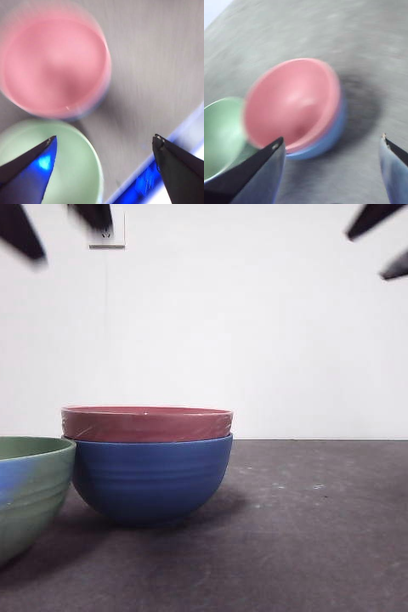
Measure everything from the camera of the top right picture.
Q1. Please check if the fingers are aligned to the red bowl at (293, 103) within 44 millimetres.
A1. no

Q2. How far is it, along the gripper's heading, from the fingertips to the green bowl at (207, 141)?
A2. 264 millimetres

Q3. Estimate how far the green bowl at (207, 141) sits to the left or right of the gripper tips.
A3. 224 millimetres left

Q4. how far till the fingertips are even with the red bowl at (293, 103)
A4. 265 millimetres

